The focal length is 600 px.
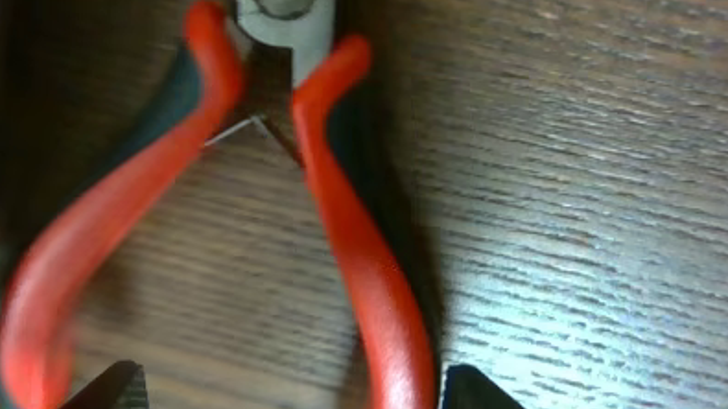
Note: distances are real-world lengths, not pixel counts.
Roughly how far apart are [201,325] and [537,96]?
0.067m

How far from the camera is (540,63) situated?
0.087m

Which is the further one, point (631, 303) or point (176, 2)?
point (631, 303)

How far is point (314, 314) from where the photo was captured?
10.4 cm

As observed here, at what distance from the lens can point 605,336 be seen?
10.6 centimetres

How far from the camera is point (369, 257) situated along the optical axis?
0.087 metres

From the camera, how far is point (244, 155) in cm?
9.2

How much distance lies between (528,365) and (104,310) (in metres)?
0.075

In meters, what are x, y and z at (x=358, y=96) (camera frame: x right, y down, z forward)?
(-0.001, -0.015, 0.083)

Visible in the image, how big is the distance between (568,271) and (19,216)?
0.091 metres

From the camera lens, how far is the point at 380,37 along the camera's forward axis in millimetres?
85

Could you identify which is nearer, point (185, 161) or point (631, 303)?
point (185, 161)

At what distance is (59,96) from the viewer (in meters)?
0.087

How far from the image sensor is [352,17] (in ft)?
0.273

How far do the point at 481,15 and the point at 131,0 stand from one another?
5.0 cm

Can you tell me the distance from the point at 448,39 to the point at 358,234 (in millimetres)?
30

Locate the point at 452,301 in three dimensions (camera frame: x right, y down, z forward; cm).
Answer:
(1.4, 1.6, 10.3)

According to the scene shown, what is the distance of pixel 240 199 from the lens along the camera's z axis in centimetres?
9.5

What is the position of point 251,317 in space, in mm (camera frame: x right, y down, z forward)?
(-20, 20, 105)
